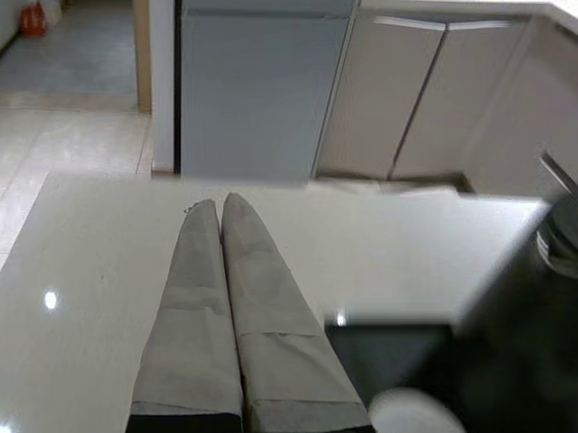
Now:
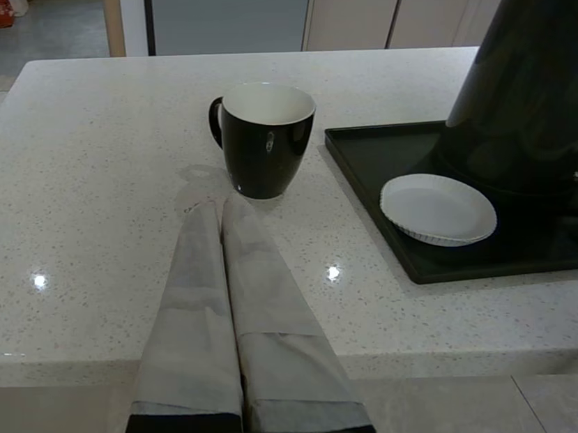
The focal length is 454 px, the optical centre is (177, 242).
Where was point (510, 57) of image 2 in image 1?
[502, 329]
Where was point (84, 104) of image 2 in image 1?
[98, 242]
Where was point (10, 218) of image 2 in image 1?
[16, 402]
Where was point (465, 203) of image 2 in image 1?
out of view
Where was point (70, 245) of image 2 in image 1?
out of view
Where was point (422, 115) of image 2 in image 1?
[428, 296]
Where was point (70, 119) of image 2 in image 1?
[84, 264]
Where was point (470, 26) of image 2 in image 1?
[501, 102]
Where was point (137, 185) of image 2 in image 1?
[139, 369]
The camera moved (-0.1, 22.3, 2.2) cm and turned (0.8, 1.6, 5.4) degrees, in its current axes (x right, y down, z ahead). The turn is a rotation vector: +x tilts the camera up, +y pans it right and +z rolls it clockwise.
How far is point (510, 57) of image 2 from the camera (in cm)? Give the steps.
In image 1: (502, 329)
Lens distortion: small
With the camera's turn undone = (502, 329) rotated by (-0.8, -1.6, -5.4) degrees = (491, 304)
Shift in y = 304 - 57 = 247 px
Pixels from centre = 304 - 242 = 62 px
Depth = (focal length × move down - pixels from centre × move ahead) / shift = (454 × 22.3 - 62 × 2.2) / 247 = (10124.2 - 136.4) / 247 = 9987.8 / 247 = 40.4 cm
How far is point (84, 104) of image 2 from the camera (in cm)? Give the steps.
In image 1: (98, 242)
Lens distortion: small
With the camera's turn undone = (98, 242) rotated by (-0.8, -1.6, -5.4) degrees = (86, 256)
Shift in y = 256 - 104 = 152 px
Pixels from centre = 256 - 242 = 14 px
Depth = (focal length × move down - pixels from centre × move ahead) / shift = (454 × 22.3 - 14 × 2.2) / 152 = (10124.2 - 30.8) / 152 = 10093.4 / 152 = 66.4 cm
